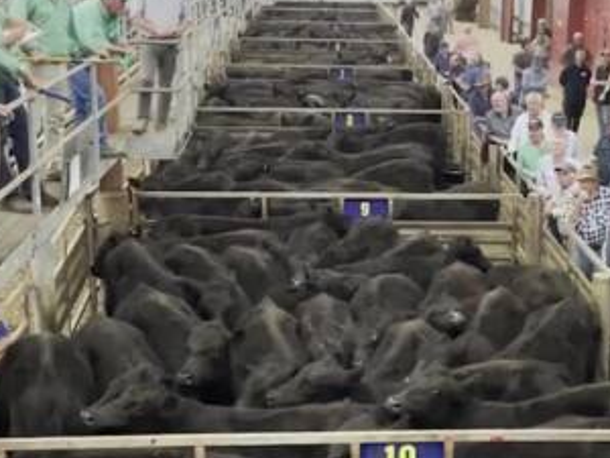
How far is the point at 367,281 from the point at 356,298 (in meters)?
0.19

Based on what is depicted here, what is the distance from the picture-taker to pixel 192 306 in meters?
8.73

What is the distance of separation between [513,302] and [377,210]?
9.11 feet

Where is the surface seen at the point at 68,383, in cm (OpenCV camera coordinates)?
(-132, 86, 675)

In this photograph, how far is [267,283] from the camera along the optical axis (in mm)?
9093

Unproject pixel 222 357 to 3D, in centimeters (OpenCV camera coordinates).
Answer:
(-52, 82, 762)

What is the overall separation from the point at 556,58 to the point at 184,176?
71.3 feet

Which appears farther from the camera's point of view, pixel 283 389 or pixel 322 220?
pixel 322 220

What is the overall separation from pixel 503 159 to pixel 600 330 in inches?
169

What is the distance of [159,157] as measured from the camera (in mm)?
11376

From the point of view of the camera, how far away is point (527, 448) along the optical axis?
19.6 ft

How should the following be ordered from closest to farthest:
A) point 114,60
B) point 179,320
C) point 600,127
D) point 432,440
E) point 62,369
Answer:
point 432,440 < point 62,369 < point 179,320 < point 114,60 < point 600,127

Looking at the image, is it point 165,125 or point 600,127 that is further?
point 600,127

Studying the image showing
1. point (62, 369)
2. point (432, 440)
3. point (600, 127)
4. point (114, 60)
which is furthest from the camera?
point (600, 127)

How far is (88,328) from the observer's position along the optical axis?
7.61 meters

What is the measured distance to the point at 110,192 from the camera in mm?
10358

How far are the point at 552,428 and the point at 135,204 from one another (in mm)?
5527

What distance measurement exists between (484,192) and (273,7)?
874 inches

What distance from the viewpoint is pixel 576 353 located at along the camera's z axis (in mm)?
7493

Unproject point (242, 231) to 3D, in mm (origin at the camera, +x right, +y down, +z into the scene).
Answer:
(-524, 17, 10163)

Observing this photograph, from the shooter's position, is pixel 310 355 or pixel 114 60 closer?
pixel 310 355

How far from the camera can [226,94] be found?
16.9m

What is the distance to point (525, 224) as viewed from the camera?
1007 centimetres
